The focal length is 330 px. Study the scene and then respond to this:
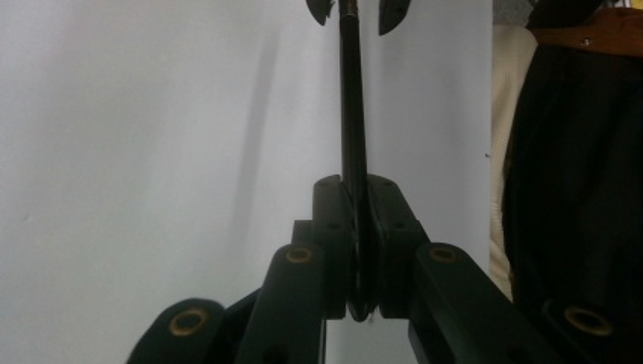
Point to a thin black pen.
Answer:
(351,114)

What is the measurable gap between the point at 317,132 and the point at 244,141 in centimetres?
3.8

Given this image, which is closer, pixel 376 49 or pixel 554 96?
pixel 376 49

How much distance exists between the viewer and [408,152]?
176 millimetres

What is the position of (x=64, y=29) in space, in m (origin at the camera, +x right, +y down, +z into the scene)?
(-0.140, -0.083, 0.177)

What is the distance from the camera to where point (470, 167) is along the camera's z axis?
0.177 metres

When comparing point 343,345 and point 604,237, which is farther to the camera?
point 604,237

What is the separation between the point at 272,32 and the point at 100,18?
94 millimetres

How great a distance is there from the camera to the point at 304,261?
7.0cm

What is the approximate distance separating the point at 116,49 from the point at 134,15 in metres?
0.023

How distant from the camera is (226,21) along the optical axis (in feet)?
0.616

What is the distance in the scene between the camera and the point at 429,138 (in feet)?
0.589

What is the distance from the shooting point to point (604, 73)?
0.257 meters

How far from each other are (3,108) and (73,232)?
0.075 meters

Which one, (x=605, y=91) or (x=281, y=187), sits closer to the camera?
(x=281, y=187)

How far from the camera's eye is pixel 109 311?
14.4 cm

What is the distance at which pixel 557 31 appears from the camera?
0.324 metres

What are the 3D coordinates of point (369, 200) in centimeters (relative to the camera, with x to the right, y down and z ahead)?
(1.4, 0.6, 10.0)
